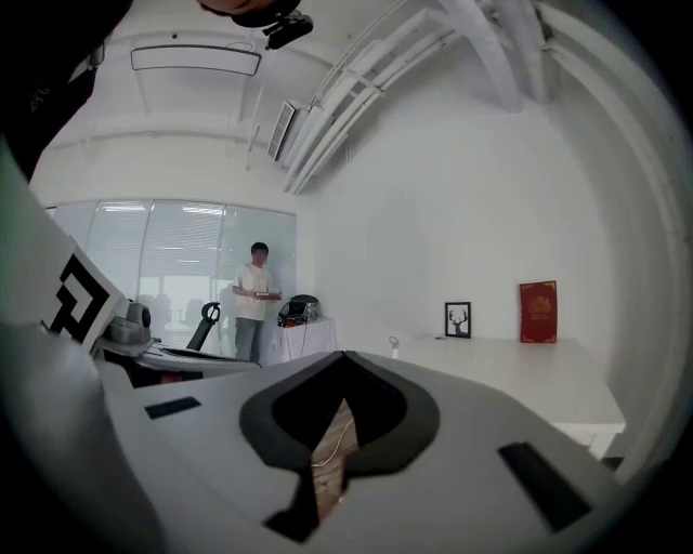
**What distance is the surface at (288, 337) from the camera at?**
around 162 centimetres

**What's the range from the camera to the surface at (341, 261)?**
around 185 centimetres

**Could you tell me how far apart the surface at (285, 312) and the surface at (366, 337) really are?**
around 111 centimetres

